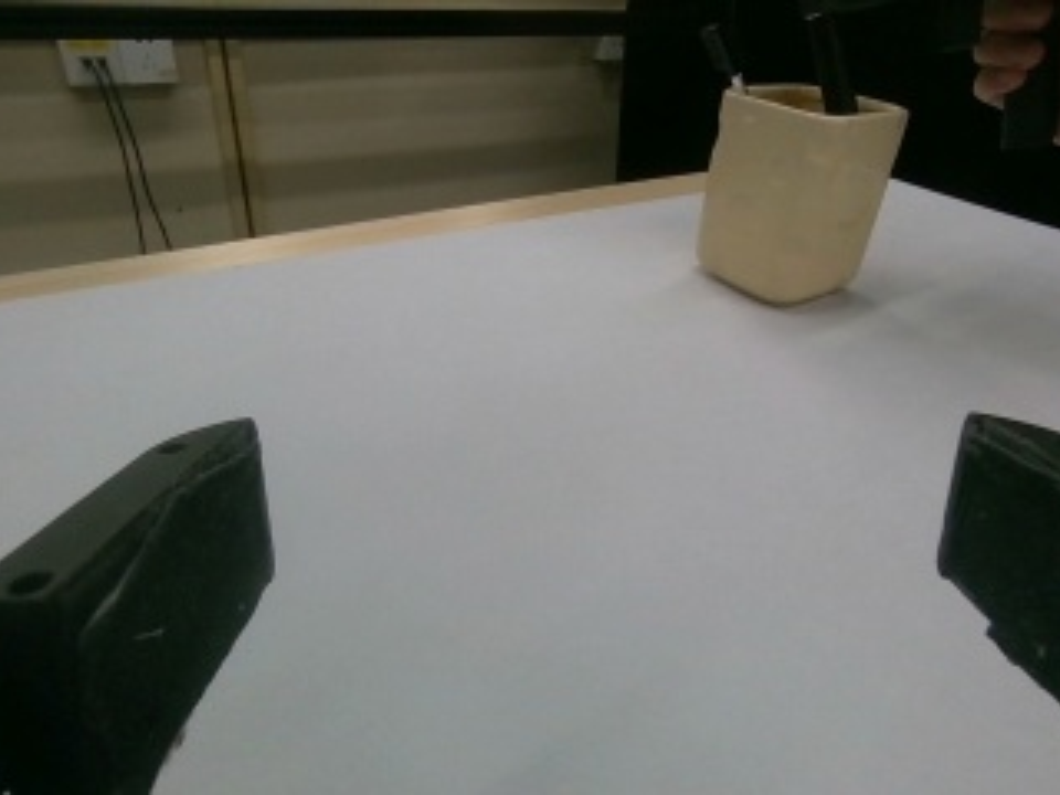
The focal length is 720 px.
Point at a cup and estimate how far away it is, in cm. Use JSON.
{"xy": [803, 160], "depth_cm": 37.2}
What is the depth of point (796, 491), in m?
0.281
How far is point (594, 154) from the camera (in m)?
1.902
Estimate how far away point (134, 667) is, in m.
0.065
